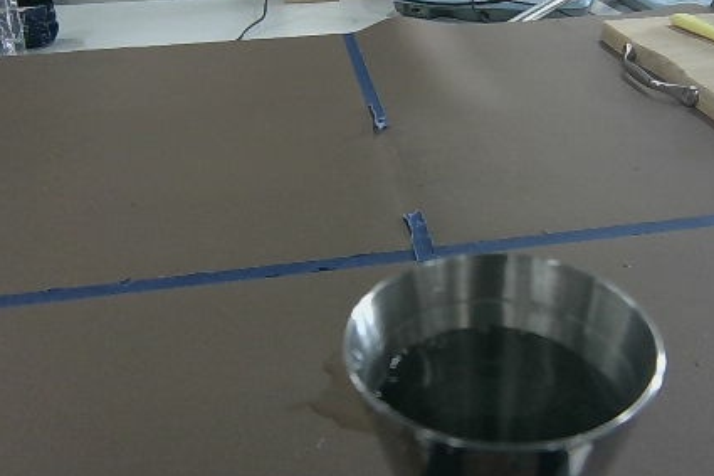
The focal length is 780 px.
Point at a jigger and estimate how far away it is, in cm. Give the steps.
Location: (466, 349)
Edge pixels: (390, 463), (657, 333)
Apparent size = sqrt((657 - 390)^2 + (463 - 333)^2) = 297 px
Actual size: about 6.2 cm
Depth = focal length * actual size / apparent size = 780 * 6.2 / 297 = 16.3 cm
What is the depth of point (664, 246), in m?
0.370
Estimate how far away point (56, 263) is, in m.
0.368
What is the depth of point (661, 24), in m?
0.661
